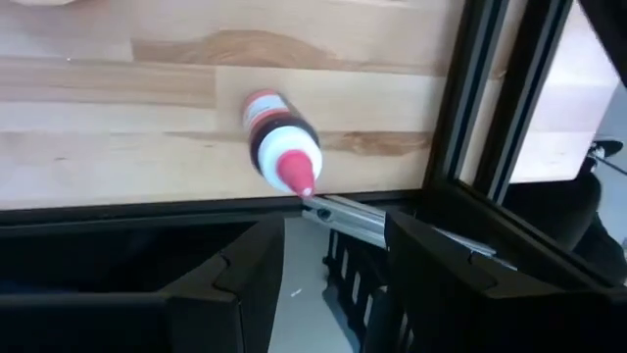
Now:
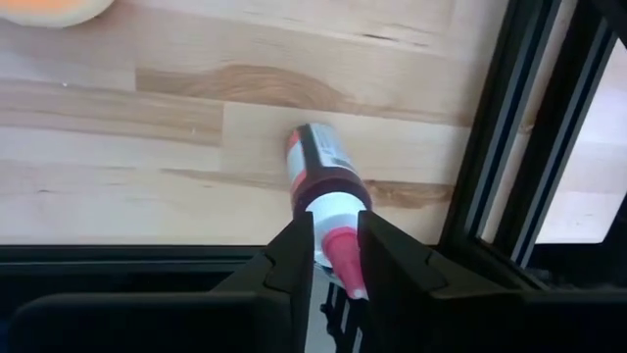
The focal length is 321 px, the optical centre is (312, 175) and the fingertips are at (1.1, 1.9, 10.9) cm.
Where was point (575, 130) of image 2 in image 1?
[542, 76]
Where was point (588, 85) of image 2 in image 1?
[553, 29]
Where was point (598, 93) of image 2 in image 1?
[563, 38]
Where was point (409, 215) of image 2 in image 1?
[392, 162]
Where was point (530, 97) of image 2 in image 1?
[499, 45]
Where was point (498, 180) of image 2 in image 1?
[471, 127]
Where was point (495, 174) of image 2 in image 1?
[468, 121]
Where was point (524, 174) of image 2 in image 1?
[498, 118]
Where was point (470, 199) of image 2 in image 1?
[447, 145]
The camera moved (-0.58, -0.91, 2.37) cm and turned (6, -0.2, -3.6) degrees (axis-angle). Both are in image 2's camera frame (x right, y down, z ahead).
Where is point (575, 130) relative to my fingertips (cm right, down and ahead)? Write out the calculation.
In image 1: (542, 76)
Lens distortion: small
Corrected for the turn = (542, 76) rotated by (-6, 0.2, 3.6) degrees = (543, 126)
Parallax in x = 543 - 575 = -32 px
Pixels from centre = 543 - 312 = 231 px
Depth = (focal length * move right - pixels from centre * move ahead) / parallax = (321 * (-0.58) - 231 * 2.37) / (-32) = (-186.18 - 547.47) / (-32) = -733.65 / (-32) = 22.9 cm
Right of the camera ~ 19.1 cm
Down from the camera ~ -3.2 cm
Offset = (right, down, depth) - fingertips = (19.1, -3.2, 22.9) - (1.1, 1.9, 10.9) = (18.0, -5.1, 12.0) cm
Between the fingers? no
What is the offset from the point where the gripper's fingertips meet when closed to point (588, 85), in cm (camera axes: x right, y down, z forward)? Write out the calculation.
In image 1: (553, 29)
Lens distortion: small
Corrected for the turn = (553, 29) rotated by (-6, 0.2, 3.6) degrees = (553, 82)
Parallax in x = 553 - 588 = -35 px
Pixels from centre = 553 - 312 = 241 px
Depth = (focal length * move right - pixels from centre * move ahead) / parallax = (321 * (-0.58) - 241 * 2.37) / (-35) = (-186.18 - 571.17) / (-35) = -757.35 / (-35) = 21.6 cm
Right of the camera ~ 18.8 cm
Down from the camera ~ -6.1 cm
Offset = (right, down, depth) - fingertips = (18.8, -6.1, 21.6) - (1.1, 1.9, 10.9) = (17.7, -8.0, 10.7) cm
Between the fingers? no
